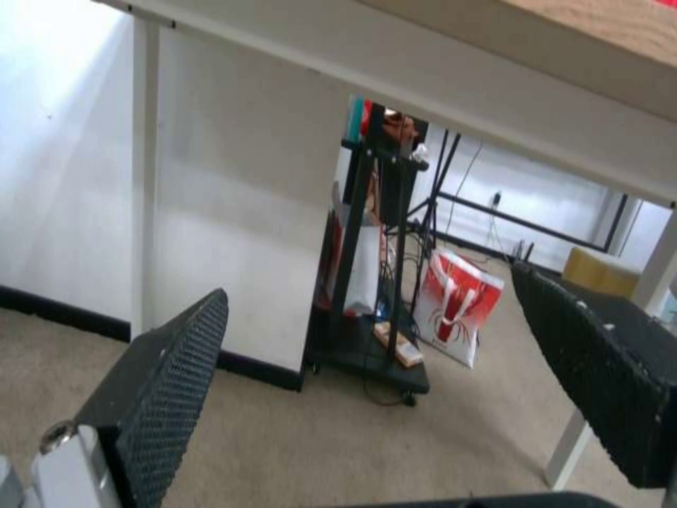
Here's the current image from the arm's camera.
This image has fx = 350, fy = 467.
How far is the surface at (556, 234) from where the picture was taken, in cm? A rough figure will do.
278 cm
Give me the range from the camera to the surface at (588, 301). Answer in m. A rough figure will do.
0.09 m
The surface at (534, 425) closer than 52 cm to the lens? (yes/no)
no
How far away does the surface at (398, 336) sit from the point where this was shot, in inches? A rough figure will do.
47 in
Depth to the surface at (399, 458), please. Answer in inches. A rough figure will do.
36 in
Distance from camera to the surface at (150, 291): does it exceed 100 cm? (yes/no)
no
